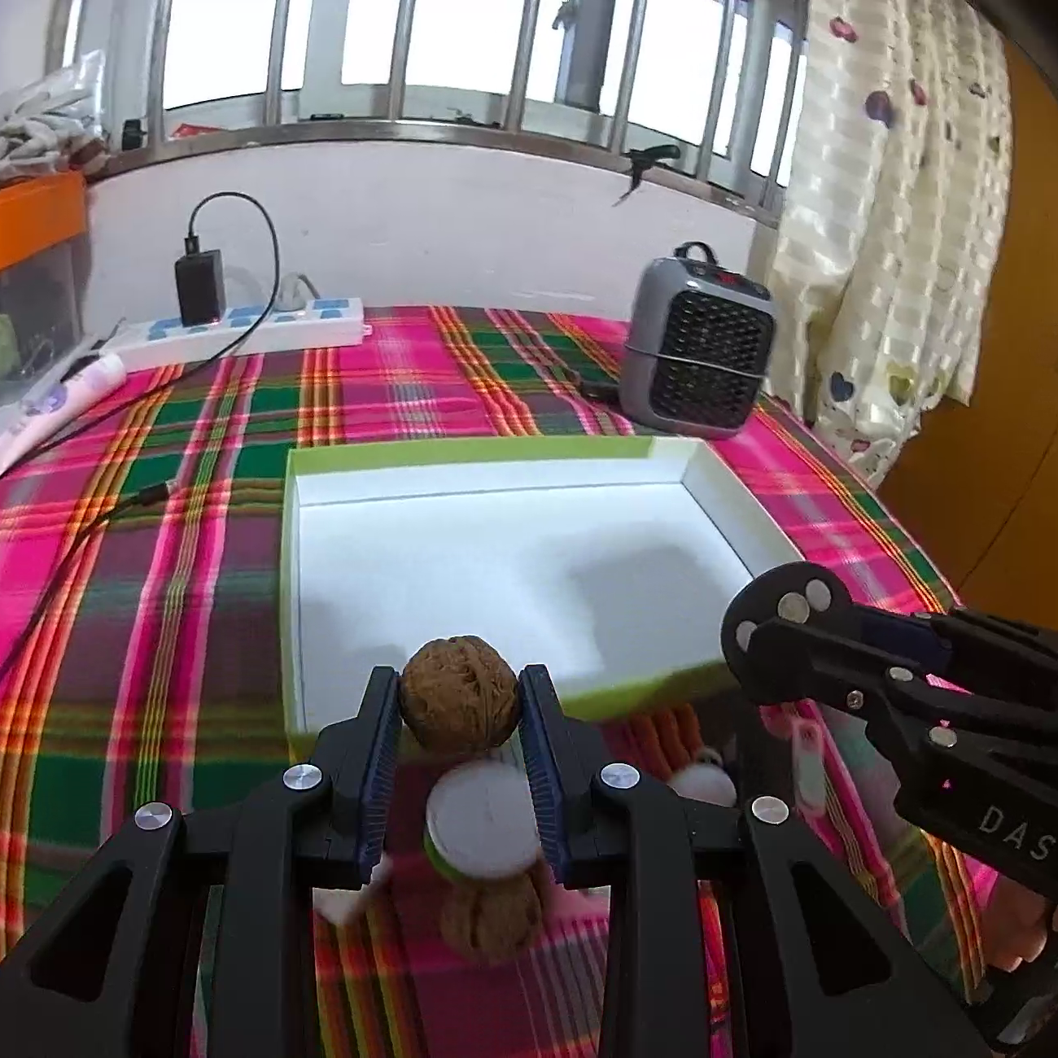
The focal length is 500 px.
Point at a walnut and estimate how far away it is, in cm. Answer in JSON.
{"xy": [456, 705], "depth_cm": 10.5}
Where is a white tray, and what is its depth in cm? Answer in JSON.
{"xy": [719, 497], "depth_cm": 26.7}
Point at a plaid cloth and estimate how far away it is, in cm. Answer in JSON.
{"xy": [76, 652], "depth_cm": 17.3}
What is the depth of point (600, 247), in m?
0.543
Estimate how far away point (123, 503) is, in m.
0.225
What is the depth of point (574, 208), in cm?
50.2
